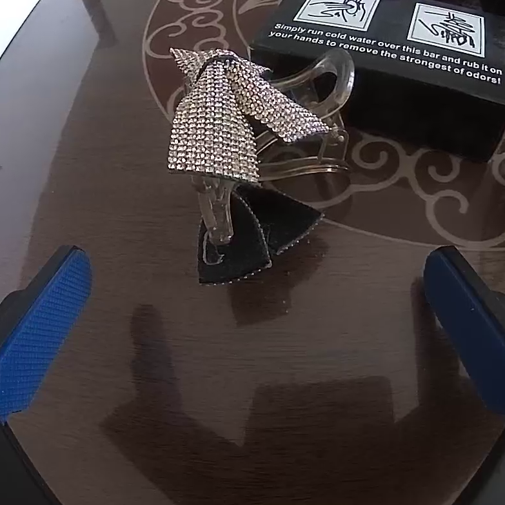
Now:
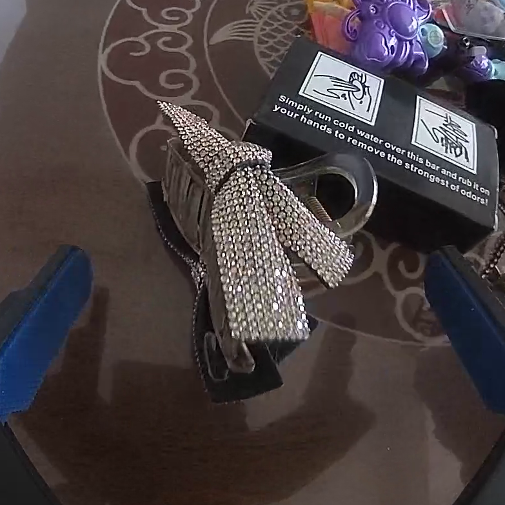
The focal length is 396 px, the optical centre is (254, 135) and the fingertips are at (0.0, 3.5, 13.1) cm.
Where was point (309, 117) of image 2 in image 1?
[303, 34]
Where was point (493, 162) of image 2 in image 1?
[504, 46]
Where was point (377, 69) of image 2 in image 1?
out of view
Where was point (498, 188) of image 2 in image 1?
out of view
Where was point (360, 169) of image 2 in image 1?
[341, 60]
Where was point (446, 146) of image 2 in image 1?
[447, 37]
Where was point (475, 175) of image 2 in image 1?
[483, 58]
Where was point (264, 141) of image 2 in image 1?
[266, 62]
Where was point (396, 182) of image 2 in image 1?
[390, 72]
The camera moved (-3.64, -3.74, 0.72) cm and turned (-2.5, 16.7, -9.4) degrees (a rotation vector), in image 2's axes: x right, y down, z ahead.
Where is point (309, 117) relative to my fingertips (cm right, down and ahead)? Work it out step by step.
Same point in image 1: (303, 34)
Lens distortion: small
Corrected for the turn = (303, 34) rotated by (2.5, -16.7, 9.4) degrees = (205, 15)
Parallax in x = 205 - 309 = -104 px
Pixels from centre = 205 - 254 = -49 px
Depth = (focal length × move right - pixels from centre × move ahead) / parallax = (396 × (-3.64) - (-49) × 0.72) / (-104) = (-1441.44 - (-35.28)) / (-104) = -1406.16 / (-104) = 13.5 cm
Right of the camera = (x - centre x) × depth / focal length = (309 - 254) × 13.5 / 396 = 1.9 cm
Down from the camera = (y - centre y) × depth / focal length = (117 - 135) × 13.5 / 396 = -0.6 cm
From the fingertips = (right, down, depth) - fingertips = (1.9, -0.6, 13.5) - (0.0, 3.5, 13.1) = (1.9, -4.1, 0.4) cm
Would closing now pinch that exact spot? no
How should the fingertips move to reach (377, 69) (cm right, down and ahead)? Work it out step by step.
Same point in image 1: out of view, so can't triangulate
Depth by eye ≈ 16.7 cm
Right of the camera ≈ 5.4 cm
Down from the camera ≈ -2.9 cm
From the fingertips = (right, down, depth) - fingertips = (5.4, -2.9, 16.7) - (0.0, 3.5, 13.1) = (5.4, -6.4, 3.6) cm
Would closing now pinch that exact spot? no
